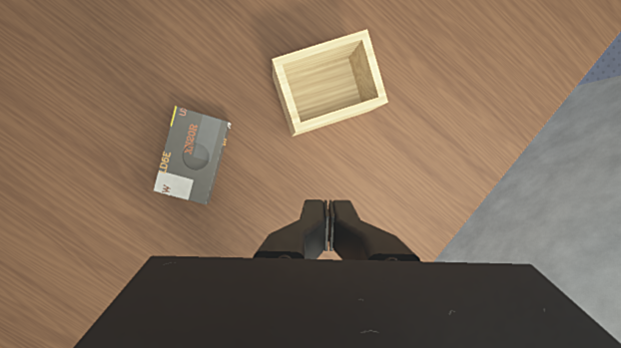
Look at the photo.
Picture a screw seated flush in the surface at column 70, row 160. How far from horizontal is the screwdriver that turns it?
Approx. 90°.
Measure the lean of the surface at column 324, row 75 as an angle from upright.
Approx. 90°.
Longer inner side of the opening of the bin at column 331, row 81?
Approx. 0.07 m.
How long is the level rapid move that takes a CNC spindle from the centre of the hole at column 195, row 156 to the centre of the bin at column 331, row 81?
Approx. 0.14 m.
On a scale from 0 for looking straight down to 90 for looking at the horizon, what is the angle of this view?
Approx. 7°.
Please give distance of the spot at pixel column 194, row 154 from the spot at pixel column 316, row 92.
Approx. 0.14 m.
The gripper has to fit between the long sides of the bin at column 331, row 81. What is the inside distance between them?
Approx. 0.05 m.
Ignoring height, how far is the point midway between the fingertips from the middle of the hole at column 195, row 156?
Approx. 0.11 m.
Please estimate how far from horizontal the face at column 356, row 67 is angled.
Approx. 89°.
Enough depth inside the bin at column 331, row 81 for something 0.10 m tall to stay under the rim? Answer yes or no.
No.
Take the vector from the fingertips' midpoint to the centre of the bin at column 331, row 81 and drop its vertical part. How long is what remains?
Approx. 0.10 m.
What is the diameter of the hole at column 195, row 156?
Approx. 0.03 m.
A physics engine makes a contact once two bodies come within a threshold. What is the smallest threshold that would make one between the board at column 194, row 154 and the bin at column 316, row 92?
Approx. 0.06 m.
